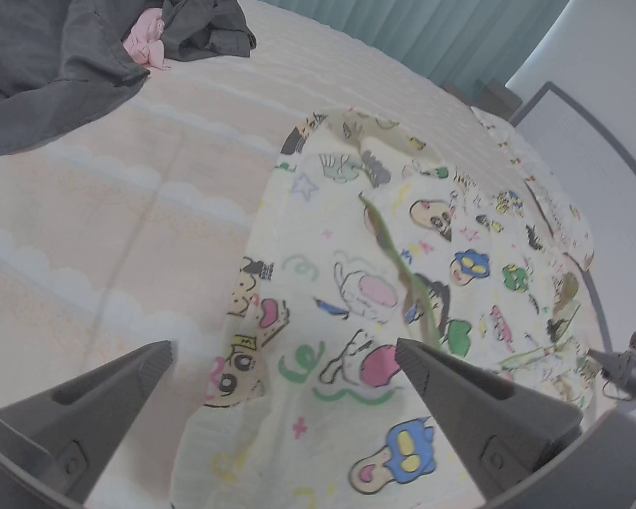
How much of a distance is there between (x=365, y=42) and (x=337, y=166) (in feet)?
4.518

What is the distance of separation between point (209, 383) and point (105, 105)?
212 mm

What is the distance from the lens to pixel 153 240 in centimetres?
10.8

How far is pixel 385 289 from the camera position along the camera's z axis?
149mm

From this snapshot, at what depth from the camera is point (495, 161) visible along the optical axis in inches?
23.61

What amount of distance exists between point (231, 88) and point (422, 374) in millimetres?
280

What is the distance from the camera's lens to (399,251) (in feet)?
0.536

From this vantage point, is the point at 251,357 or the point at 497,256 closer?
the point at 251,357

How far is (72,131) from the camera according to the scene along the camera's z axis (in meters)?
0.103

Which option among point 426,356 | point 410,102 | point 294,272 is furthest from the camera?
point 410,102

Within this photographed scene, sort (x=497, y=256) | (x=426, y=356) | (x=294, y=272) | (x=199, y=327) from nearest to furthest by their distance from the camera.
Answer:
(x=426, y=356) → (x=199, y=327) → (x=294, y=272) → (x=497, y=256)

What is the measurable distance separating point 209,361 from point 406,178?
0.203 meters

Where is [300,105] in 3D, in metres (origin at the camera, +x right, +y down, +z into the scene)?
(-0.016, -0.170, 0.241)

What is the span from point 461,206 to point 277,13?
87.3cm

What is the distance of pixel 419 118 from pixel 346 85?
0.181 metres

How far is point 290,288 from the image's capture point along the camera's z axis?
132 mm

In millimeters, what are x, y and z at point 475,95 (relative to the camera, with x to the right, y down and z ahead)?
(1094, -1008, 1246)

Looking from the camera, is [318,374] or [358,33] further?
[358,33]

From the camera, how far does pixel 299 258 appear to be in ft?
0.468

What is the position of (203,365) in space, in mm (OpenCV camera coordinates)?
(-49, 51, 95)

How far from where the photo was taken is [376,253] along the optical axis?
0.543 feet

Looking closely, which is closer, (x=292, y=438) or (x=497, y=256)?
(x=292, y=438)

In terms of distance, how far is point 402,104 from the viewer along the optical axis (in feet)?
1.398
